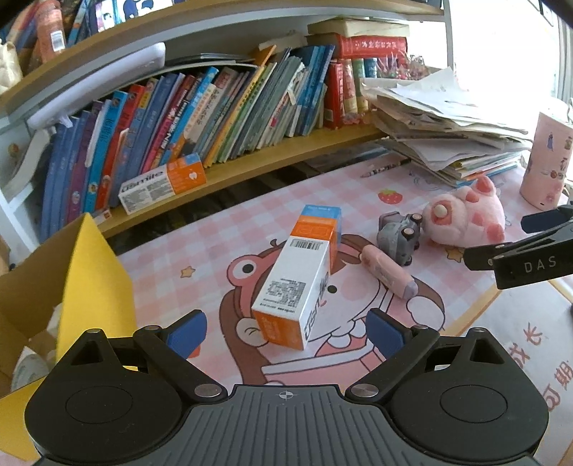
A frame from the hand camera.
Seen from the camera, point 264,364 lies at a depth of 8.6 inches.
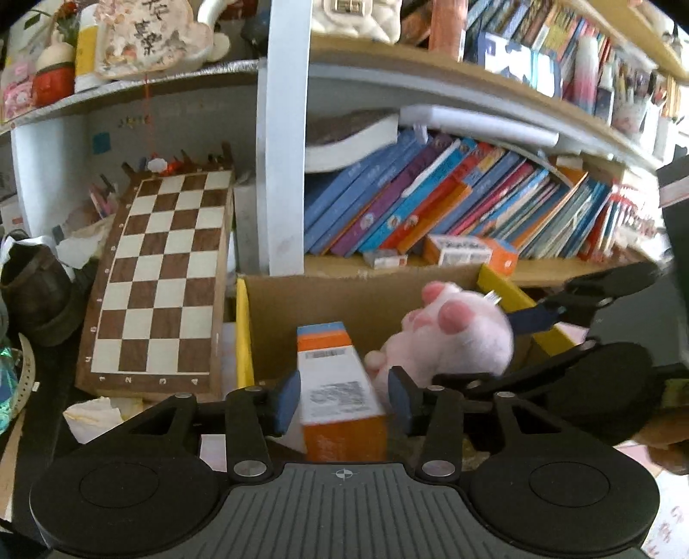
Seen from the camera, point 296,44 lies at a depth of 9.0 inches.
